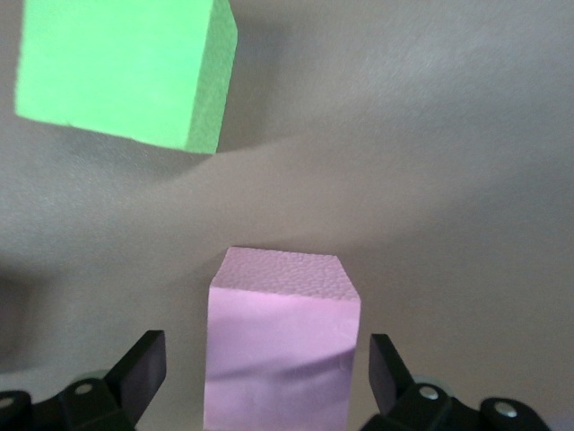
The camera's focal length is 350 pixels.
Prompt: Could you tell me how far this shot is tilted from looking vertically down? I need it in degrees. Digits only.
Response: 10

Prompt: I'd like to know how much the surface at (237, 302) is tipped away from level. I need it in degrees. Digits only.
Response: 3

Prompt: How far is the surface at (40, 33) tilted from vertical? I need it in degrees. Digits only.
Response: 89

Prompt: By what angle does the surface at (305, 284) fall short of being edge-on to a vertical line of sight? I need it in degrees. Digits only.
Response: 0

